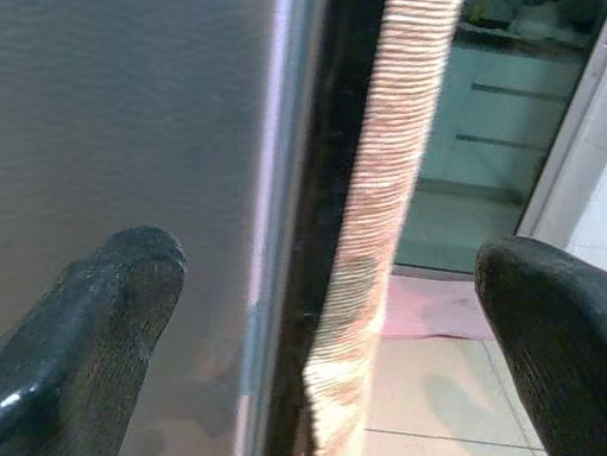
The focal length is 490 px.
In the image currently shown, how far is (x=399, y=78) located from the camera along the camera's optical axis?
9.7 centimetres

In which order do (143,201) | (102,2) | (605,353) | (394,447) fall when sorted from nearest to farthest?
(605,353)
(102,2)
(143,201)
(394,447)

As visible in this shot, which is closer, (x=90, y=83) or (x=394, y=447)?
(x=90, y=83)

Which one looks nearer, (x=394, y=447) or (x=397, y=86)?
(x=397, y=86)

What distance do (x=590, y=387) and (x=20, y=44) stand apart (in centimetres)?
11.7

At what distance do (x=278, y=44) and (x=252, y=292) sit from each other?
0.064m

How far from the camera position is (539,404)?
0.080 metres

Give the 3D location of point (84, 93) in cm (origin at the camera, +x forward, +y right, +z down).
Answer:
(10.5, -4.8, -3.0)

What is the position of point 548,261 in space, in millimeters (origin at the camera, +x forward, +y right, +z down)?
(80, 40, 6)

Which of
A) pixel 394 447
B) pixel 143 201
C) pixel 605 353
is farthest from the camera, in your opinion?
pixel 394 447

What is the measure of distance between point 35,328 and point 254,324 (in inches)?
2.87

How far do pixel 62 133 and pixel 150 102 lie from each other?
0.071 feet

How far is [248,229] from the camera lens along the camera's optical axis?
0.122 metres

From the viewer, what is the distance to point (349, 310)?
0.116 meters

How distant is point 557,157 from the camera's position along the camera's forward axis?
3.807ft

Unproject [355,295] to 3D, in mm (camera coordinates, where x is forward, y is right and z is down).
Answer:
(114, 12, 16)

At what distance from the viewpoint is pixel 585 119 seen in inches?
42.82

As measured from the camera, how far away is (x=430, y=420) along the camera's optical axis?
100.4cm

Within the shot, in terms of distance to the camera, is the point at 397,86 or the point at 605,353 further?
the point at 397,86

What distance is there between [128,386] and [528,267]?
6.9 centimetres

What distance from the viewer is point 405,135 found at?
0.336ft

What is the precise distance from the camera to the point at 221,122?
11.3 cm

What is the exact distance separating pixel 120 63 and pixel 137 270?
0.050 meters
